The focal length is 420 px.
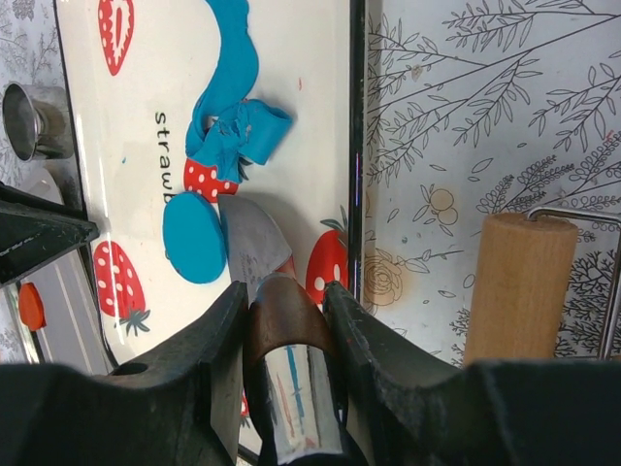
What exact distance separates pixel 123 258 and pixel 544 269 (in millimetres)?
316

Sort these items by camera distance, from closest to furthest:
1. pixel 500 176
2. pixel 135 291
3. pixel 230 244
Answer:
pixel 500 176, pixel 230 244, pixel 135 291

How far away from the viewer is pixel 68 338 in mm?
470

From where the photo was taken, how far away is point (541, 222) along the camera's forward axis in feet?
0.498

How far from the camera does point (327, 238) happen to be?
22.3 cm

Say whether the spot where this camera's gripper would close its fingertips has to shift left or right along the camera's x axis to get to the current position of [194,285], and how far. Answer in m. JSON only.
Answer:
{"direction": "left", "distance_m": 0.076}

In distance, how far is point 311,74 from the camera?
0.208 metres

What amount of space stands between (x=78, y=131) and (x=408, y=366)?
1.137ft

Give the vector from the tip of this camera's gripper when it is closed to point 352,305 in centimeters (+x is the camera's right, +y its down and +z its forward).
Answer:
(2.0, 0.0, -3.4)

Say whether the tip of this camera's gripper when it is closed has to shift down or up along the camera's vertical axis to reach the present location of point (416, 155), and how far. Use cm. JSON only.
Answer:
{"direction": "up", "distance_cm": 5.4}

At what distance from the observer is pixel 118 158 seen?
0.325m

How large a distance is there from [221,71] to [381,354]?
205mm

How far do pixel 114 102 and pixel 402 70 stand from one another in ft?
0.758

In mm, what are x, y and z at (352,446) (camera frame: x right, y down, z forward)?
(7, 37, 72)

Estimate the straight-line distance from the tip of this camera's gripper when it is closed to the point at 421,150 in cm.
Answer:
8.9

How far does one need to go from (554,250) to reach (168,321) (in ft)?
0.916

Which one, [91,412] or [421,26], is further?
[421,26]

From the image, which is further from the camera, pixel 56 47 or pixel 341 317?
pixel 56 47

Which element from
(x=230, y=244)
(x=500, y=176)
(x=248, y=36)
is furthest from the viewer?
(x=230, y=244)

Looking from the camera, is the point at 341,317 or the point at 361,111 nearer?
the point at 341,317

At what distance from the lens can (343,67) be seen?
0.647 feet

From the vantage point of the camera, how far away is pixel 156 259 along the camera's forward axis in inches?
12.72

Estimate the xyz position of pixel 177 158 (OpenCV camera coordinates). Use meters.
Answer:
(-0.092, -0.051, 0.284)

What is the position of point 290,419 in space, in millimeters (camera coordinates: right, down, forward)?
(-4, 36, 80)

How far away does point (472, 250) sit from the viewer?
0.184 metres

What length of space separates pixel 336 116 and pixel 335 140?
1.1cm

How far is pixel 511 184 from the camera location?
17.0 cm
